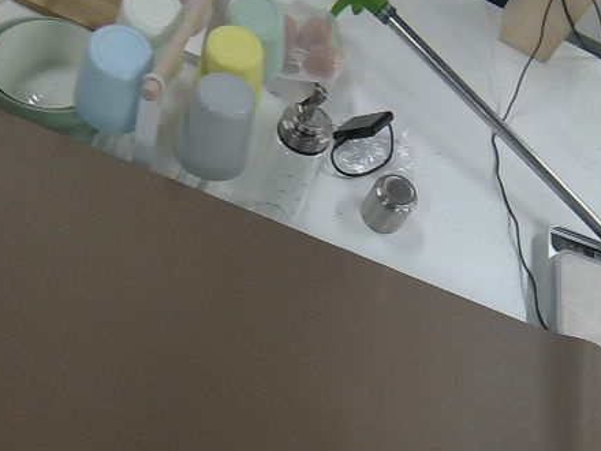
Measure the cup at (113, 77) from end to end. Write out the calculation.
Actual span ≈ 10.0 cm
Endpoints: (98, 129), (128, 27)
Span in pixels = √((128 − 98)² + (129 − 27)²) = 106 px
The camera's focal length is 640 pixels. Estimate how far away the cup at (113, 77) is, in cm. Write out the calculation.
Distance from the camera = focal length × actual span ÷ span in pixels = 640 × 10.0 ÷ 106 = 60.4 cm
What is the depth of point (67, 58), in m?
0.705
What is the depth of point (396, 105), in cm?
90.5
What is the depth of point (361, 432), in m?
0.552
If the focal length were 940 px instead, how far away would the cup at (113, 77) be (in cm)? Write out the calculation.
Distance from the camera = focal length × actual span ÷ span in pixels = 940 × 10.0 ÷ 106 = 88.7 cm
